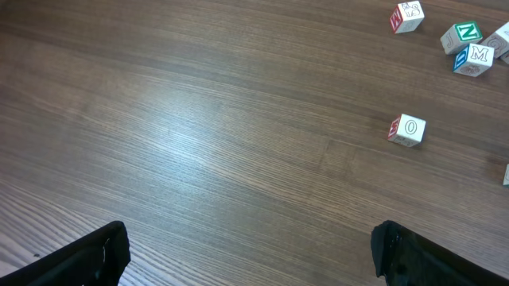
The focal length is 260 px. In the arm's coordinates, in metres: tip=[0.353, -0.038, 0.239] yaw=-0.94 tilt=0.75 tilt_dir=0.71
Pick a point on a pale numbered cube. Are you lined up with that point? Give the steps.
Pale numbered cube: pixel (474, 58)
Spot straight below the gripper: (268, 225)
Error right in the picture ~ 0.287 m
Error up in the picture ~ 0.222 m
Picture right, in the arm's axes = (cos(yaw), sin(yaw)) = (cos(-0.94), sin(-0.94)) = (0.590, -0.808)
Picture up, in the arm's axes = (-sin(yaw), cos(yaw)) = (0.808, 0.590)
Move = error right * picture right + error up * picture up = 0.287 * (0.590, -0.808) + 0.222 * (0.808, 0.590) = (0.349, -0.101) m
Target = tip + move = (0.353, -0.038) + (0.349, -0.101) = (0.702, -0.139) m
Length of the move = sqrt(0.349**2 + (-0.101)**2) = 0.363 m
Lined up (within 0.02 m)? 0.363 >= 0.02, so no
